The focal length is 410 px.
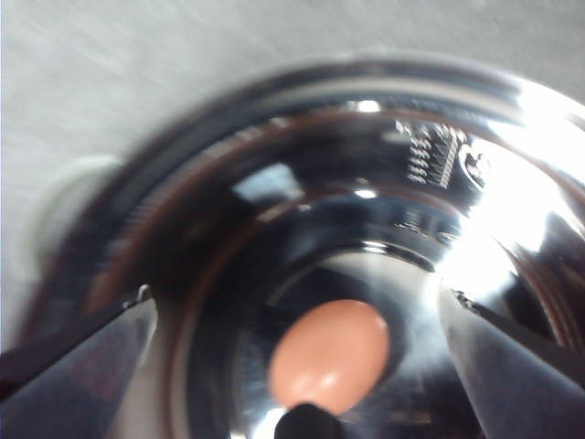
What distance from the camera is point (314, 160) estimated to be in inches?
7.81

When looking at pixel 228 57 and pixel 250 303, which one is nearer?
pixel 250 303

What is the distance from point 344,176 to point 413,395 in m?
0.116

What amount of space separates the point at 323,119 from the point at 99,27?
1.156 ft

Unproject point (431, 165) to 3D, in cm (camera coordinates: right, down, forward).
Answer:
(5.9, -2.3, 18.3)

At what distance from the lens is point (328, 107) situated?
174 millimetres

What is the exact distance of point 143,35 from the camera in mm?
398

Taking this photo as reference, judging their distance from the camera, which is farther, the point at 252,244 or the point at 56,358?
the point at 252,244

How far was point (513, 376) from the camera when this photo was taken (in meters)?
0.096

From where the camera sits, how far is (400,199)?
0.689 feet

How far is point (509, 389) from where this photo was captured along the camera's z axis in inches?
3.84

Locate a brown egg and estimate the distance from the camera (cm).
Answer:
[329, 355], 17.1 cm

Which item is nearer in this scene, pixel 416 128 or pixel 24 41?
pixel 416 128

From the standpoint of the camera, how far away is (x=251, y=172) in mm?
196

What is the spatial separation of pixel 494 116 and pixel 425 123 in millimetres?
28

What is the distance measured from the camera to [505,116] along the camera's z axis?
5.53 inches

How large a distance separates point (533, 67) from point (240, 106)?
236 mm

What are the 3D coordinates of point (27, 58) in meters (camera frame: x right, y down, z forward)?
(-0.280, -0.165, 0.424)
